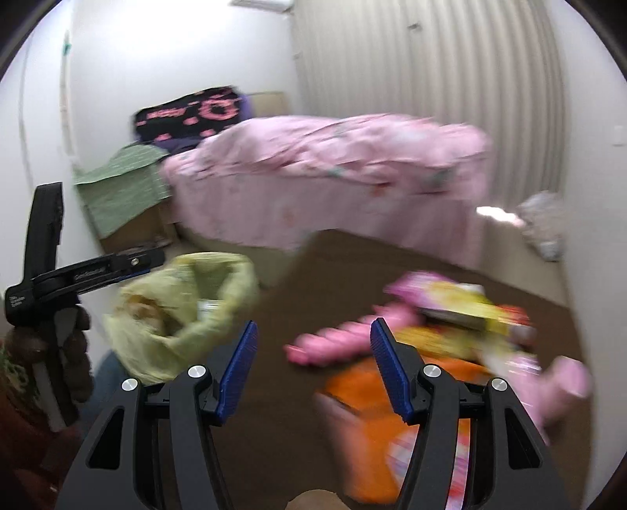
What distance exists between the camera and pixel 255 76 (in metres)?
1.90

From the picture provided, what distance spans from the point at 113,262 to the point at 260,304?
197 millimetres

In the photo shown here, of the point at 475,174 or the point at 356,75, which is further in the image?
the point at 356,75

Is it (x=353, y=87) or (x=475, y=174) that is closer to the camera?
(x=475, y=174)

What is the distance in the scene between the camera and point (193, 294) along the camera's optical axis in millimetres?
430

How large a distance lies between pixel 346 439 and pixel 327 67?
291.3 cm

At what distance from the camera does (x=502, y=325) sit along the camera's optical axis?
0.19 m

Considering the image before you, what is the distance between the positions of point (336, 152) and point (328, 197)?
11.4 cm

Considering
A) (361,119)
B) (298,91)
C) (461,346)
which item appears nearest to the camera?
(461,346)

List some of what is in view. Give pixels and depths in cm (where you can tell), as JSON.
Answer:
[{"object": "curtain", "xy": [431, 59]}, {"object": "bag", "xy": [180, 302], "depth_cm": 39.8}, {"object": "table", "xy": [306, 283], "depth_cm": 34.1}]

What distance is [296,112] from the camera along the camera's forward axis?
2419 mm

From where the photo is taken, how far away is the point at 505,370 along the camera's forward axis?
174mm

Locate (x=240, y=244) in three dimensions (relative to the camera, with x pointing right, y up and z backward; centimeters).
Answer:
(-31.7, 8.3, -102.1)

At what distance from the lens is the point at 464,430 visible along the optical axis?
0.14 metres

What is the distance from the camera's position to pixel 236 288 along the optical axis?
35.7 centimetres

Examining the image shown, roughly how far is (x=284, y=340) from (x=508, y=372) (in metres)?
0.25

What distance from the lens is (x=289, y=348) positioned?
0.784 feet

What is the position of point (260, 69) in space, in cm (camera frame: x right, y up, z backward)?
(-56.5, 204.1, -189.6)
